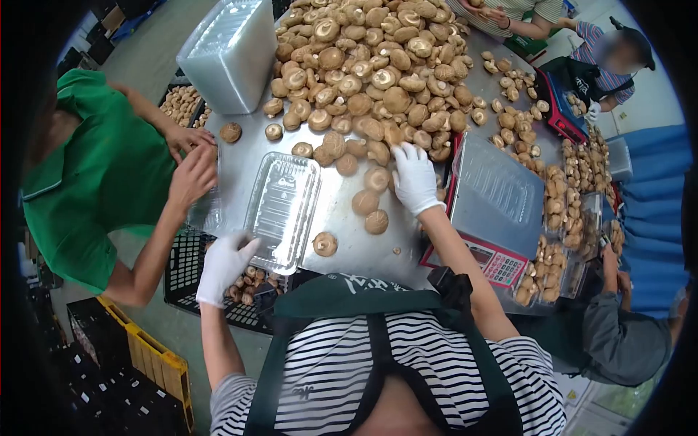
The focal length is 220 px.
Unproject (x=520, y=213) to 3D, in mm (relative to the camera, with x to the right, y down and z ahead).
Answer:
(372, -15, 419)

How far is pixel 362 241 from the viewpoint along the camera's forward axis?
48.2 centimetres

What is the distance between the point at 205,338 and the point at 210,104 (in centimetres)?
49.4

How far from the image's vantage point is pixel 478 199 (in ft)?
1.325

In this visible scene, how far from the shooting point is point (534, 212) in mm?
419

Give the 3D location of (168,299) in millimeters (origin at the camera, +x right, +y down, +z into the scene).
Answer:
(-728, 306, 572)

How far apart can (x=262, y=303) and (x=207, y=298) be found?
9.6 centimetres

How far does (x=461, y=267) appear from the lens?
32.5cm

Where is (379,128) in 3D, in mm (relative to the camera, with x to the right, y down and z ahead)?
(40, -185, 426)

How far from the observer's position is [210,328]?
25.3cm

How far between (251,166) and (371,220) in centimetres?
29.9

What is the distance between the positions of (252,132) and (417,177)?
0.391 m

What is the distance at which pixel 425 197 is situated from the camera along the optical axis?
0.372 metres

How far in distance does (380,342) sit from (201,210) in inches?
19.19

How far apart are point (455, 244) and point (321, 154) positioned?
314 mm

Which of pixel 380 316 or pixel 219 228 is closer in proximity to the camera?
pixel 380 316

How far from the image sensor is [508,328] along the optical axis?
244 millimetres

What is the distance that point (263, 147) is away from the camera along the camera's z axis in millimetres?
469

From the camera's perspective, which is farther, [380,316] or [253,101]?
[253,101]

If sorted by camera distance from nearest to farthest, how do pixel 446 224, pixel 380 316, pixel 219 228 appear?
pixel 380 316, pixel 446 224, pixel 219 228

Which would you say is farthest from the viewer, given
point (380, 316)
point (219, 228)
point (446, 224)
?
point (219, 228)

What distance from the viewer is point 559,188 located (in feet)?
1.563
